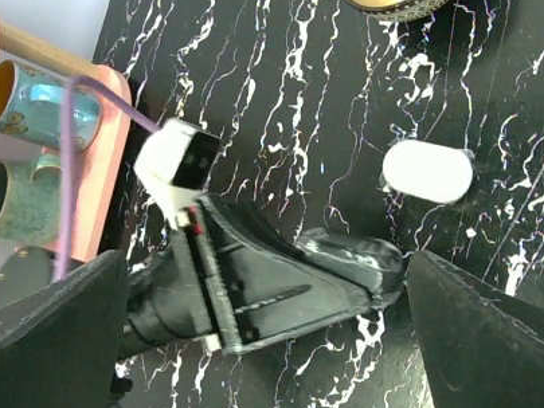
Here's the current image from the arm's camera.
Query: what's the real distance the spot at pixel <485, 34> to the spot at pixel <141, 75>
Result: Approximately 43.7 cm.
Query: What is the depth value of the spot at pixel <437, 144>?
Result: Approximately 39.7 cm.
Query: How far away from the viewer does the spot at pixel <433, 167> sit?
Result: Approximately 37.4 cm.
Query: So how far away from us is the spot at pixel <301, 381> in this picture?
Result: Approximately 42.8 cm.
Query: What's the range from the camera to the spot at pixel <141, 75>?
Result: Approximately 67.7 cm.
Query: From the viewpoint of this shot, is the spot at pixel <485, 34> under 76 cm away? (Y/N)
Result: Y.
